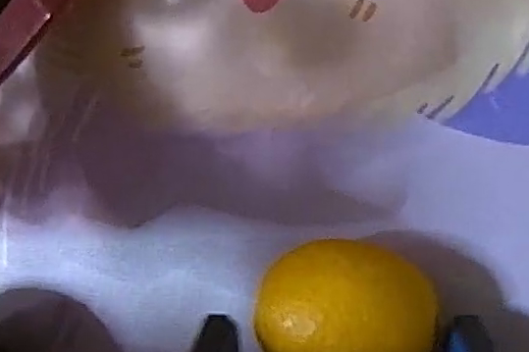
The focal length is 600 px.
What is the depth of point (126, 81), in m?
0.154
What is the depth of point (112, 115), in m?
0.153
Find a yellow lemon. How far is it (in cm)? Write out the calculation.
Location: (346, 315)
Edges: (254, 314), (438, 314)
Size in pixels = 438 − 254 = 184 px
Actual size ≈ 3.5 cm
Distance = focal length × actual size / size in pixels = 600 × 3.5 / 184 = 11.4 cm
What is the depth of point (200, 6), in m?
0.151
